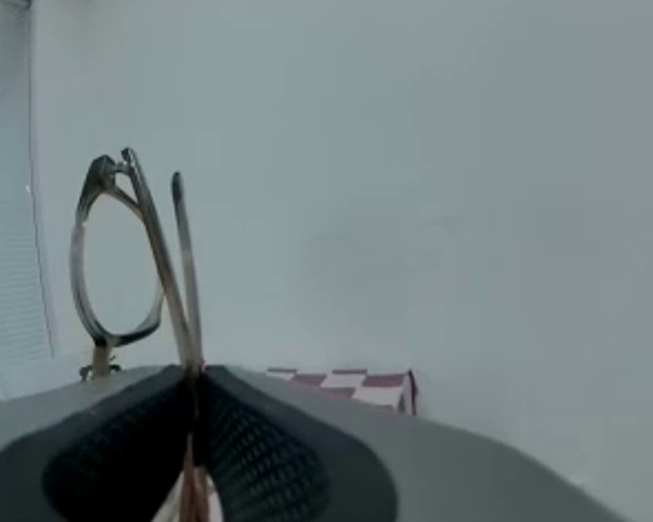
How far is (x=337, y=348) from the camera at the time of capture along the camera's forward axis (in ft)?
2.723

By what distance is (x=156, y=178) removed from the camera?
37.70 inches

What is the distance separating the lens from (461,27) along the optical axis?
0.647 metres

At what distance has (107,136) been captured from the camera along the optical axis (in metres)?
1.021

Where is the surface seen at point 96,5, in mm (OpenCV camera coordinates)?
(-968, -1182, 993)

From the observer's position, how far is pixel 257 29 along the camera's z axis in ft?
2.581

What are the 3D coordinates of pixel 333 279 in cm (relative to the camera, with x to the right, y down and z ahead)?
(1.6, 4.4, 81.6)

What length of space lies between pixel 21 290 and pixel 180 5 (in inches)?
44.92

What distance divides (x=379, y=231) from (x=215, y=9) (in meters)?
0.821

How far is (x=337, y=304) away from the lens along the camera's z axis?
0.821 meters

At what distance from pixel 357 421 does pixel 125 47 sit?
1.433m

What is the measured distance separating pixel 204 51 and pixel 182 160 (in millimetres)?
355

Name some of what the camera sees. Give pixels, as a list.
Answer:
- thin metal-framed glasses [129, 257]

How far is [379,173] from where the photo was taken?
752 millimetres

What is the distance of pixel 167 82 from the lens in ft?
2.975

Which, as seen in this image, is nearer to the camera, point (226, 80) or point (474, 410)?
point (474, 410)

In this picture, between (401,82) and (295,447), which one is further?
(401,82)

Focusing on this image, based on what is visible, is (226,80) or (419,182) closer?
(419,182)
